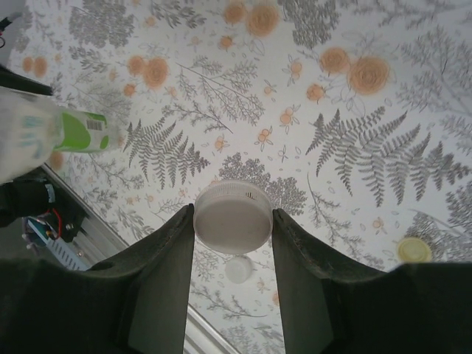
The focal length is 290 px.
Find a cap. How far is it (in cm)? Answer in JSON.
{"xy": [233, 220], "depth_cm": 13.7}
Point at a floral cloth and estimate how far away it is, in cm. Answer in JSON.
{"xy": [333, 103], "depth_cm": 32.5}
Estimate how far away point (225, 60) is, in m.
0.380
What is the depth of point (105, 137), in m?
0.437
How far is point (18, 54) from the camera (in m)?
0.574
